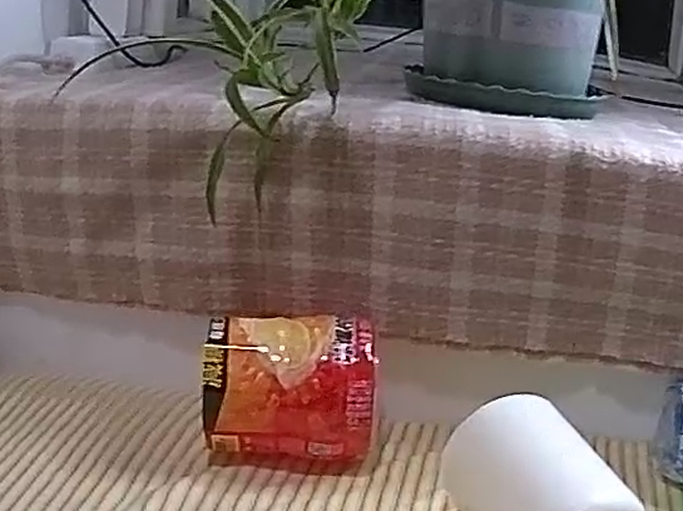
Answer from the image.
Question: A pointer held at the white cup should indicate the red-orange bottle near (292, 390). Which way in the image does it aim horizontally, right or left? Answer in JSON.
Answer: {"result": "left"}

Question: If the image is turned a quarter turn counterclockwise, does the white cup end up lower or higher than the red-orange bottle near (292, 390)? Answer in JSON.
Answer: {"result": "higher"}

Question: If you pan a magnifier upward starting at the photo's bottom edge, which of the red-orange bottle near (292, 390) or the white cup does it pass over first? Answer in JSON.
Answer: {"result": "the white cup"}

